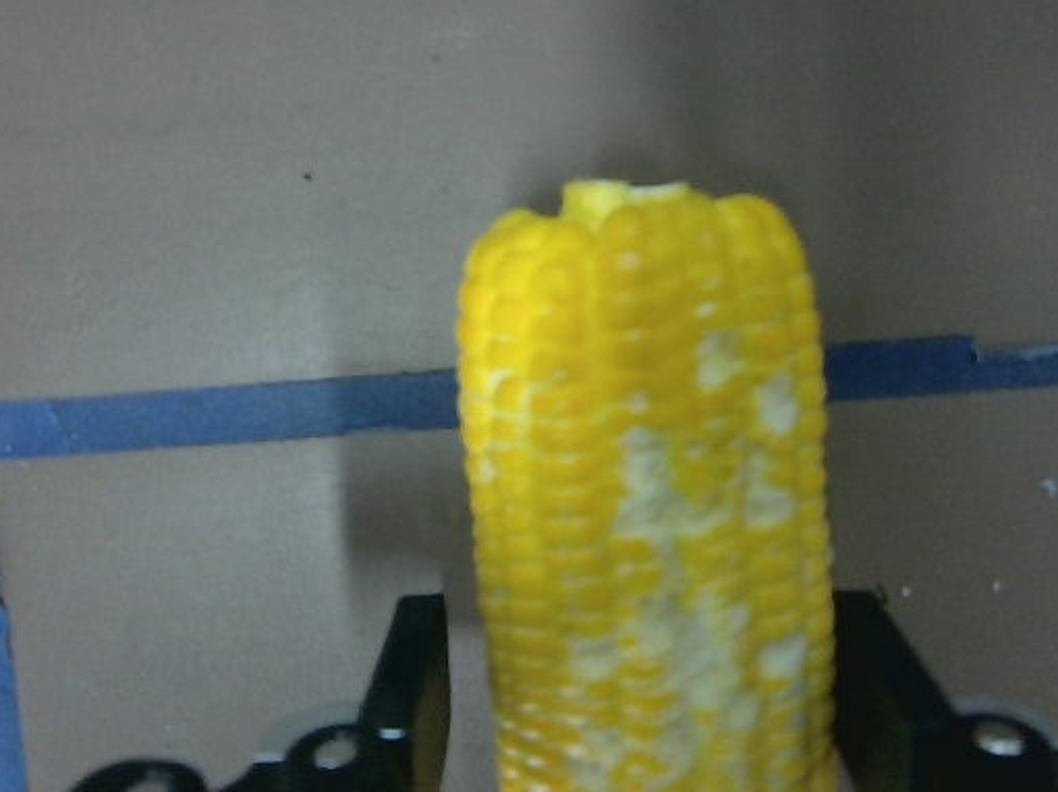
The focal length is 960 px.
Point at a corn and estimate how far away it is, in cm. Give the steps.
Position in the image: (642, 357)
Edges: (471, 495), (822, 481)
Apparent size = sqrt((822 - 471)^2 + (495 - 481)^2) = 351 px
Physical size ≈ 4.5 cm
Depth = focal length * physical size / apparent size = 960 * 4.5 / 351 = 12.3 cm
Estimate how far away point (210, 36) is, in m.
0.16
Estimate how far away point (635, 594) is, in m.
0.12
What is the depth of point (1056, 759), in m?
0.10
